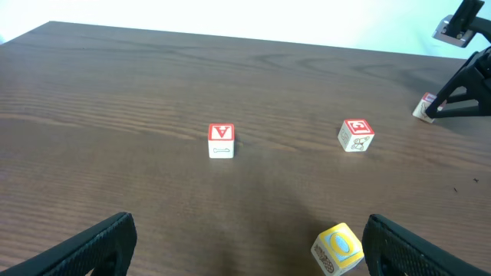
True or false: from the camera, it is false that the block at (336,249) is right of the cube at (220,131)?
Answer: false
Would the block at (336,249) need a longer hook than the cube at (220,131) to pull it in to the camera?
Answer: no
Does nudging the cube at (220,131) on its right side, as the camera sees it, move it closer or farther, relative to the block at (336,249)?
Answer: farther
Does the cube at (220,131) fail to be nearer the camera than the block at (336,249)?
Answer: yes
